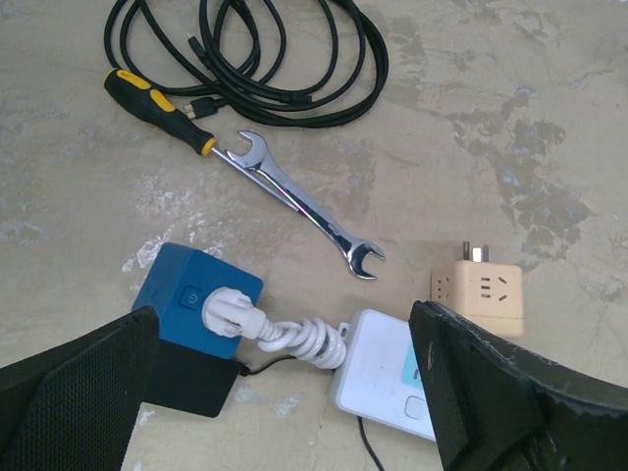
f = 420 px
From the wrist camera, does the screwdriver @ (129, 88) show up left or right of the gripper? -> Left.
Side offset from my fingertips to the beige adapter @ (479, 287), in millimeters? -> 134 mm right.
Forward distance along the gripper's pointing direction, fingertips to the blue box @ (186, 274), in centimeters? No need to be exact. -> 8 cm.
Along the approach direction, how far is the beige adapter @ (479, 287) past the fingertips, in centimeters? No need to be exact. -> 11 cm.
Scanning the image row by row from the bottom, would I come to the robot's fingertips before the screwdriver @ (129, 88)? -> Yes.
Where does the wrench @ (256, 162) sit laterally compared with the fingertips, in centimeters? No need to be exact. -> 4 cm left.
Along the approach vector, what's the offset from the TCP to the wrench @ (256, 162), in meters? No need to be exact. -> 0.21 m.
